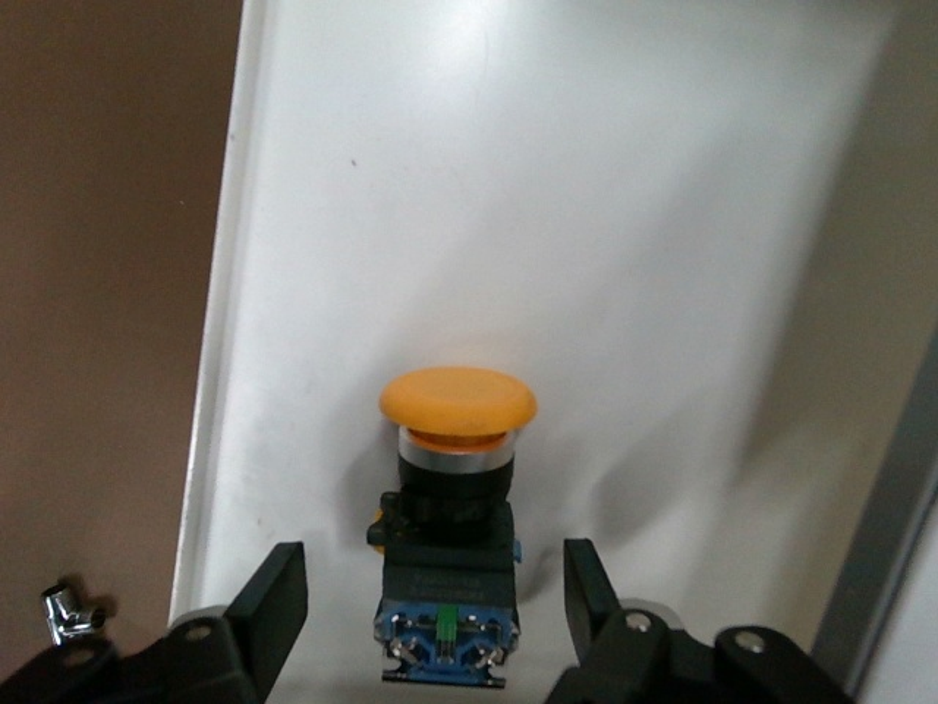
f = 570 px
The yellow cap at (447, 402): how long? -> Along its longest axis, the yellow cap at (447, 402) measures 3.8 centimeters.
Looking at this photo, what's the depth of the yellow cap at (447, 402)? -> The range from the camera to the yellow cap at (447, 402) is 13.3 centimeters.
